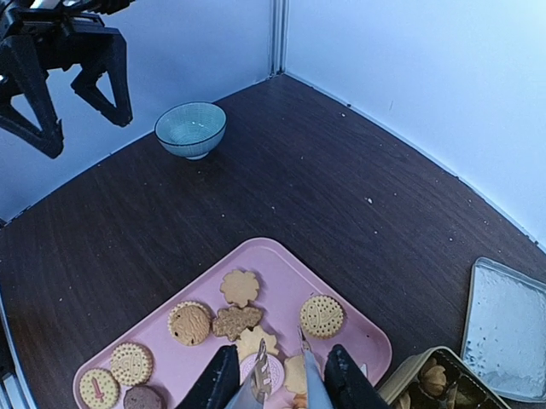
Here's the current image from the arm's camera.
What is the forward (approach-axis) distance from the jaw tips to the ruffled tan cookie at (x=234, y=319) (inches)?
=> 5.8 in
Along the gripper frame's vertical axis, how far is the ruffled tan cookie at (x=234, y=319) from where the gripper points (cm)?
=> down: 14.0 cm
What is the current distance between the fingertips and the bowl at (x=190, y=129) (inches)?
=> 16.6 in
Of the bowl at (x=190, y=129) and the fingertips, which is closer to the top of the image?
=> the bowl at (x=190, y=129)
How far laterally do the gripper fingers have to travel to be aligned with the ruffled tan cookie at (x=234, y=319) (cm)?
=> left: 4.7 cm
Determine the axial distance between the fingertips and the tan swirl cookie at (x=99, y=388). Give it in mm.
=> 62 mm
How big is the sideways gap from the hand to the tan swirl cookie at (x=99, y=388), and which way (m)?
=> left: 0.191 m
